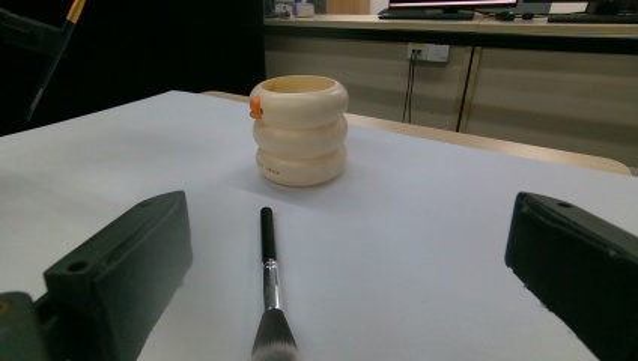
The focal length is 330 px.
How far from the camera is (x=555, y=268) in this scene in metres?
0.070

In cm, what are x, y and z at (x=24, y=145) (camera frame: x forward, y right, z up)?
(46.3, -41.9, 4.9)

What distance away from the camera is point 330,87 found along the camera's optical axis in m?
0.317

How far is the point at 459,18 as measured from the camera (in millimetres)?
1463

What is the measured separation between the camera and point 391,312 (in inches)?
8.22

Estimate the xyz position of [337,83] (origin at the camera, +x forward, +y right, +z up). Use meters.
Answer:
(0.336, 0.020, 0.099)

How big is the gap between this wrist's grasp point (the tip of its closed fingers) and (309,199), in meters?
0.216

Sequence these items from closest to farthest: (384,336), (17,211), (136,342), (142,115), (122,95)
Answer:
(136,342) < (384,336) < (17,211) < (142,115) < (122,95)

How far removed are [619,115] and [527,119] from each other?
11.33 inches

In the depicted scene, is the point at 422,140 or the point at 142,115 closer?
the point at 422,140

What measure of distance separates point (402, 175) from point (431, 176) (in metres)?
0.031

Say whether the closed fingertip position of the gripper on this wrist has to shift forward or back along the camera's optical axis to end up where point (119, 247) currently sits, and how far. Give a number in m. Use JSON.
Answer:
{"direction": "back", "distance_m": 0.050}

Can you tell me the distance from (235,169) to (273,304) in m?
0.213

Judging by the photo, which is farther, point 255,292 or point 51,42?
point 51,42

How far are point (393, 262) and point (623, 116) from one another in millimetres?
1469

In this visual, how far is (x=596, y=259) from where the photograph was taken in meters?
0.061

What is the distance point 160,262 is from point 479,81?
61.99 inches

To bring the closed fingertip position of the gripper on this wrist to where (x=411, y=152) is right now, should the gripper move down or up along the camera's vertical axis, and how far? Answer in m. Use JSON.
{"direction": "up", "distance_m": 0.041}

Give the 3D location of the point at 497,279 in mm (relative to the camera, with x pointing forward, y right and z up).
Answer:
(231, 127, -71)

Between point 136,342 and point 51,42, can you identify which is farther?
point 51,42

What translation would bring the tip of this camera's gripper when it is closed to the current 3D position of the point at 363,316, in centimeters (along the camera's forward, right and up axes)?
(9.4, 2.0, -8.0)

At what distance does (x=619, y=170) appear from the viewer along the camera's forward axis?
0.411 m

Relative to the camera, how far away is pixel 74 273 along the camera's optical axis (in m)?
0.054

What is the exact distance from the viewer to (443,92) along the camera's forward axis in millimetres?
1475

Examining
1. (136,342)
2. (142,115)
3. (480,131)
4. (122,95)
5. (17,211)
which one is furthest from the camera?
(480,131)

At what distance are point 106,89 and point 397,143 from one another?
1.163 meters

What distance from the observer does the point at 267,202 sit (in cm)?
32.4
